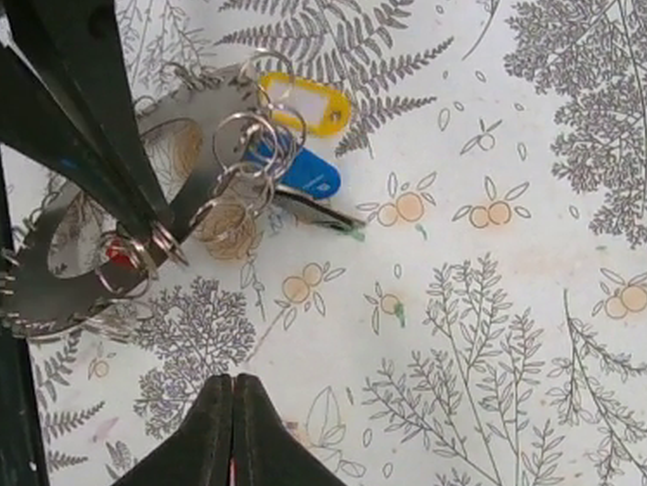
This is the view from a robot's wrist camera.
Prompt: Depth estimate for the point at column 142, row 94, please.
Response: 34.0 cm.

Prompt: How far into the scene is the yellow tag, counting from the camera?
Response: 32.2 cm.

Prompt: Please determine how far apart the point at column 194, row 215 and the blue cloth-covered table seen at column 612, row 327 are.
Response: Not in view.

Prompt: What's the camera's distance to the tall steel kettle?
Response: No tall steel kettle in view.

